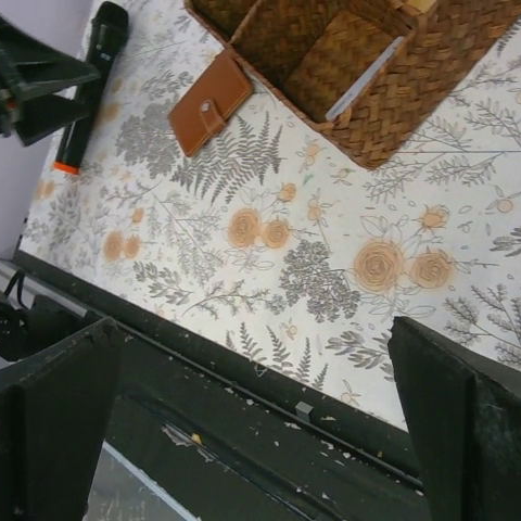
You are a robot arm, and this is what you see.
To line the gripper up with the wallet, it needs to move 4cm to the left.
Centering the tool tip on the basket @ column 306, row 43 calls for a sideways translation of 5cm to the right.
In this image, the depth of the wallet is roughly 49cm.
Along the tool axis, the basket @ column 306, row 43 sits beyond the tool tip by 36cm.
